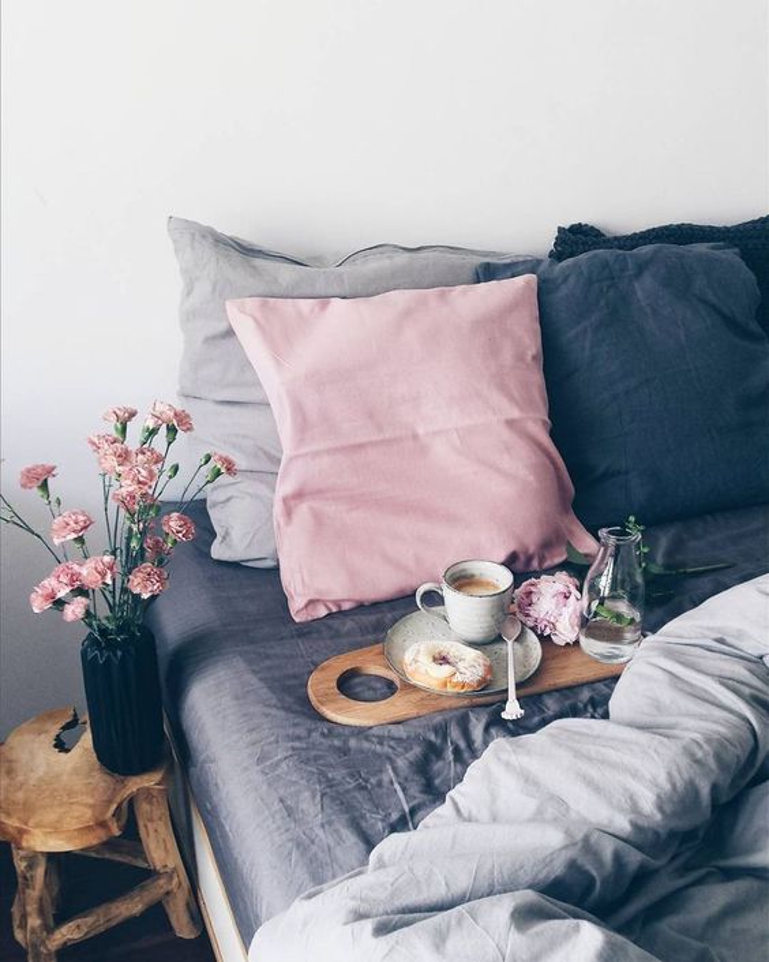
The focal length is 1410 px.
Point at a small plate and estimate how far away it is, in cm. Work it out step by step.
Position in the image: (445, 633)
Edge pixels: (385, 639), (539, 665)
Span in the image = √((539 - 385)² + (665 - 639)²) = 156 px
True span ≈ 21.1 cm
Depth = focal length · true span / span in the image = 1410 · 21.1 / 156 = 190.7 cm
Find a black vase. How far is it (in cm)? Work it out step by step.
Position in the image: (124, 702)
Edge pixels: (116, 637), (132, 774)
Span in the image = √((132 - 116)² + (774 - 637)²) = 138 px
True span ≈ 18.5 cm
Depth = focal length · true span / span in the image = 1410 · 18.5 / 138 = 189.0 cm
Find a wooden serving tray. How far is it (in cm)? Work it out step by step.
Position in the image: (427, 702)
Edge pixels: (310, 696), (623, 666)
Span in the image = √((623 - 310)² + (696 - 666)²) = 314 px
True span ≈ 41.1 cm
Depth = focal length · true span / span in the image = 1410 · 41.1 / 314 = 184.6 cm
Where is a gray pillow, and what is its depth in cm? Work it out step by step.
Position in the image: (236, 378)
Edge pixels: (212, 553), (318, 261)
Span in the image = √((318 - 212)² + (553 - 261)²) = 311 px
True span ≈ 46.7 cm
Depth = focal length · true span / span in the image = 1410 · 46.7 / 311 = 211.7 cm
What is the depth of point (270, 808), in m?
1.674
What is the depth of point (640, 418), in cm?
222.6
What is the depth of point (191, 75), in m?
2.190
